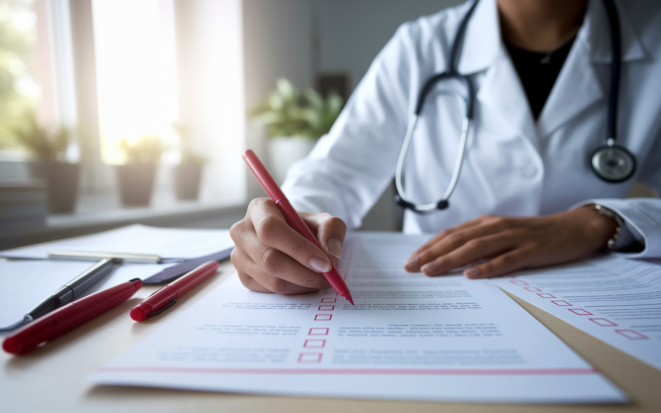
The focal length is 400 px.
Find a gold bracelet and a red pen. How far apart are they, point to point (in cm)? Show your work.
Gold bracelet: at (613, 218), depth ≈ 29.7 cm
Red pen: at (292, 217), depth ≈ 21.3 cm
Offset in the image plane ≈ 22.9 cm
Depth offset = 29.7 - 21.3 = 8.4 cm
Straight-line distance = √(offset in the image plane² + depth offset²) = √(22.9² + 8.4²) = 24.4 cm
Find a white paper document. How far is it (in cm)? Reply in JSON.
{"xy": [363, 340], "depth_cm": 15.7}
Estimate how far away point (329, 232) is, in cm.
21.5
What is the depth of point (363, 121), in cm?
44.1
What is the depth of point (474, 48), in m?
0.418
